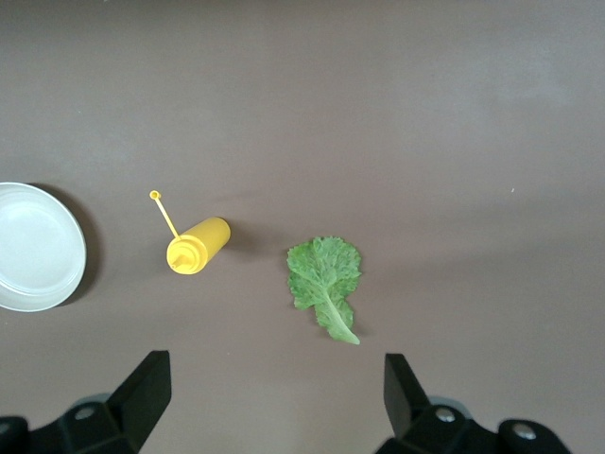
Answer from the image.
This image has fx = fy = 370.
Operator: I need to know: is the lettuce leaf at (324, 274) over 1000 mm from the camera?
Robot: No
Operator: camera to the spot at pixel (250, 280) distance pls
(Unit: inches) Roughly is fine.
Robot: 23 in
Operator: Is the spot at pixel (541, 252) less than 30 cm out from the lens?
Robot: No
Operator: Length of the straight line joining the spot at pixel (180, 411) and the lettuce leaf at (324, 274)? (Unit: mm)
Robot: 349 mm
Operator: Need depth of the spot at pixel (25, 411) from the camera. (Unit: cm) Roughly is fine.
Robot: 62 cm
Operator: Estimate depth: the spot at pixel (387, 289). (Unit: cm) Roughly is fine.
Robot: 57 cm
